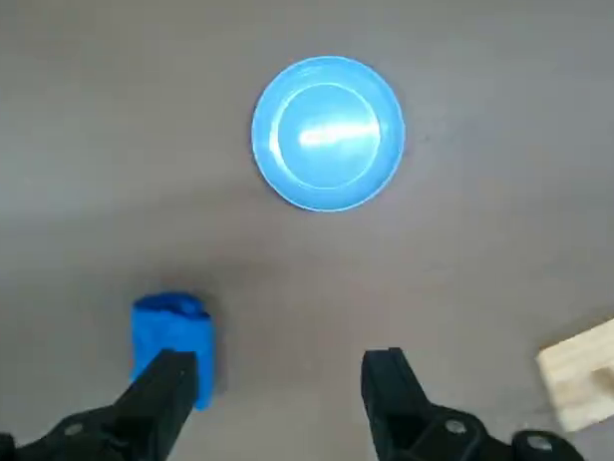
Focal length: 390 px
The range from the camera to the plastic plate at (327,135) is 0.521m.
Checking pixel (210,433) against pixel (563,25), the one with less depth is pixel (563,25).
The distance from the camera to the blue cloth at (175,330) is 0.525m.
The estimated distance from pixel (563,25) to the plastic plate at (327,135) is 0.347m.
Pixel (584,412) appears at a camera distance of 0.615m.
